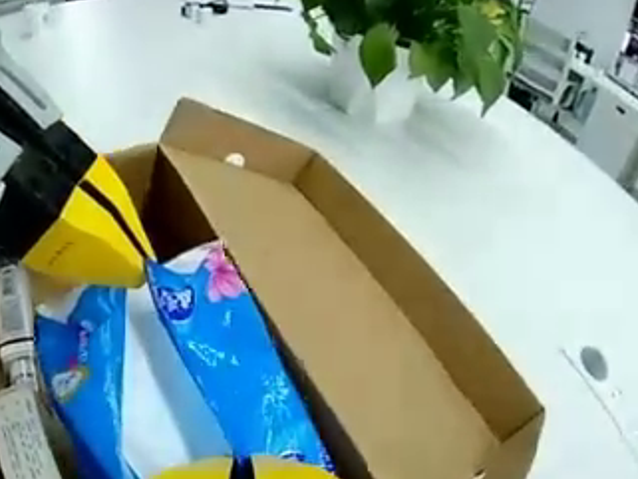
How much further away from here is point (6, 16) than point (370, 74) (inches)?
=> Approximately 20.2 inches
What is the depth value of point (10, 2) (inches)?
=> Approximately 54.2 inches
distance from camera to point (118, 319) (inches)?
=> Approximately 5.3 inches
Tell me the distance from the viewpoint to point (432, 285). (Unit: inches)
=> Approximately 12.0 inches
Kindly provide the distance between point (10, 2) and point (509, 32). (Unit: inches)
=> Approximately 82.8 inches
Point (509, 32) and point (213, 344): which one is nearer to the camera?
=> Point (213, 344)
From point (432, 285), how far is point (118, 319) (inches)?
=> Approximately 9.0 inches
